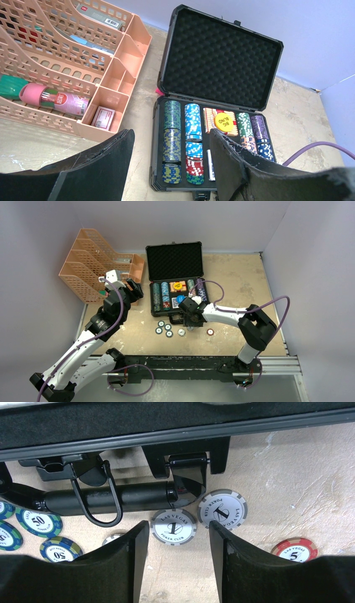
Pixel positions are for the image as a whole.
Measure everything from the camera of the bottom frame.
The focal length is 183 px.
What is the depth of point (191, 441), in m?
0.073
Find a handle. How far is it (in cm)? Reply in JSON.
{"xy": [104, 499], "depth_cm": 12.1}
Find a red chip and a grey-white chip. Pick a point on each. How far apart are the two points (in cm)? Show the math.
Red chip: at (294, 550), depth ≈ 16.1 cm
Grey-white chip: at (173, 526), depth ≈ 15.9 cm
Gap in the image plane ≈ 11.0 cm
Depth gap = 16.1 - 15.9 = 0.2 cm
Total distance = sqrt(gap in the image plane^2 + depth gap^2) = sqrt(11.0^2 + 0.2^2) = 11.0 cm
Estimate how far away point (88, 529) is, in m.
0.168
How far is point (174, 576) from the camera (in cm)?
19.4
